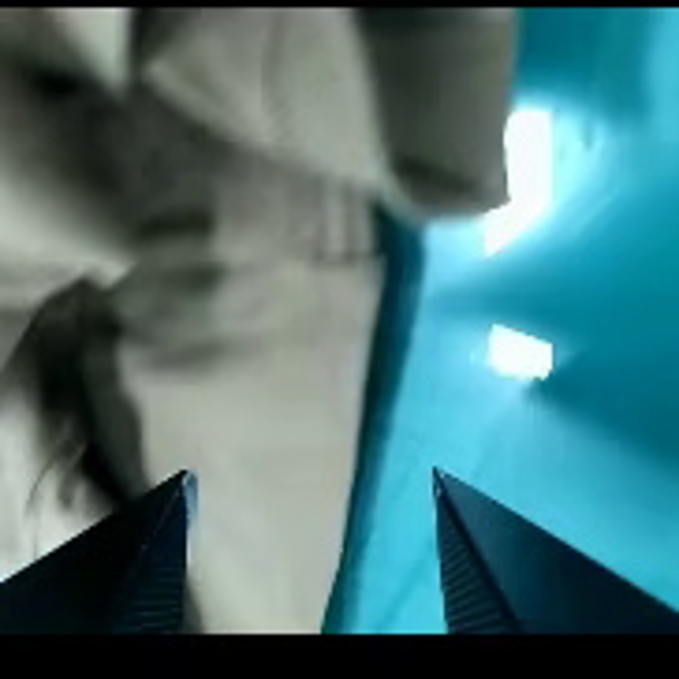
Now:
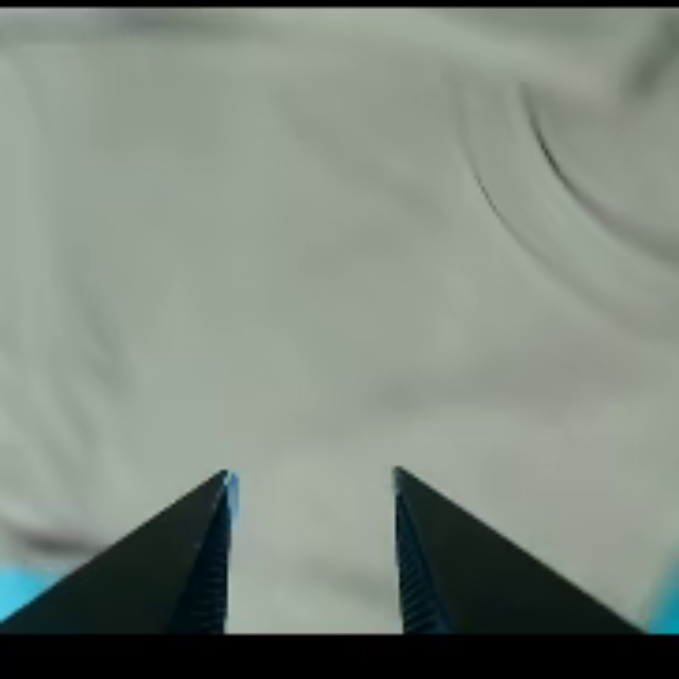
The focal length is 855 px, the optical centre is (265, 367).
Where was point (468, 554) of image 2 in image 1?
on the gripper
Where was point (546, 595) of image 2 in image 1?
on the gripper
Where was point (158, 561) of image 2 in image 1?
on the gripper
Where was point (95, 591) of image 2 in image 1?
on the gripper
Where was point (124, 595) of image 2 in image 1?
on the gripper
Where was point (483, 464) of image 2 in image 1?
out of view
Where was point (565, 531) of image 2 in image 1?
out of view
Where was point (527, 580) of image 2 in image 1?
on the gripper
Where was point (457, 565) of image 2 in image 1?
on the gripper
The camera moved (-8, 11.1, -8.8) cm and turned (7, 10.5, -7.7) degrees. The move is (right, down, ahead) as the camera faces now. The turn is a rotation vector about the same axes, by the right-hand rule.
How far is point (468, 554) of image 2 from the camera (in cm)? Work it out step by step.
In image 1: it moves with the camera, so can't triangulate
Depth by eye ≈ 12.5 cm
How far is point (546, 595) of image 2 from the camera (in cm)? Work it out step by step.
In image 1: it moves with the camera, so can't triangulate
Depth by eye ≈ 11.2 cm
